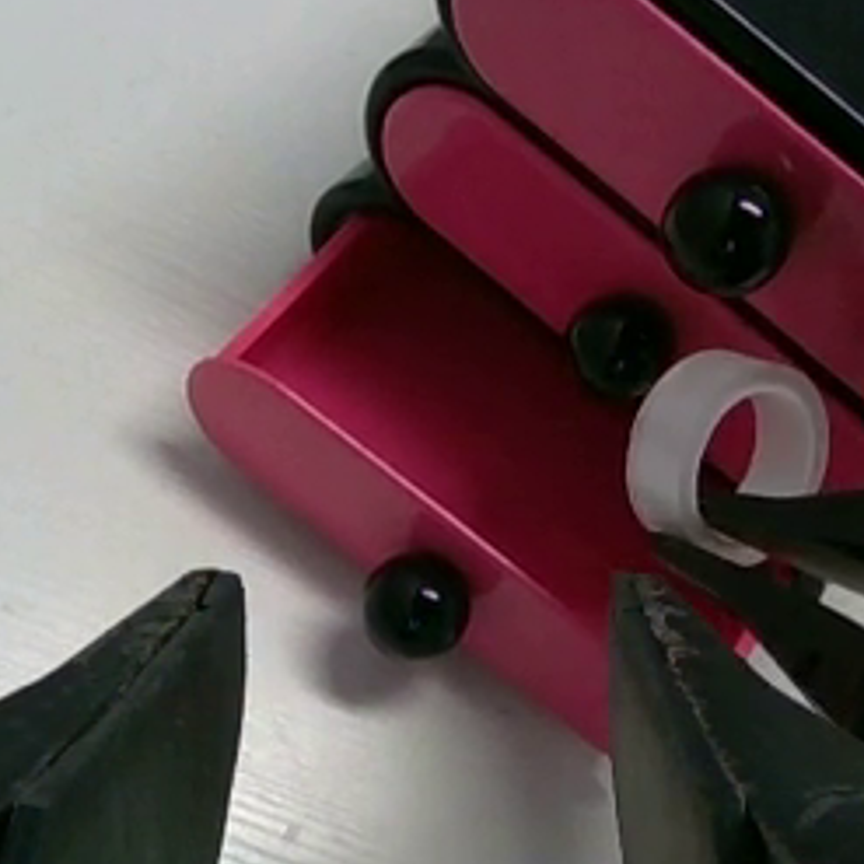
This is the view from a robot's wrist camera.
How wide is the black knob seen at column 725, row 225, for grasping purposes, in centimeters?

2.9 cm

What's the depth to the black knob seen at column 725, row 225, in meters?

0.313 m

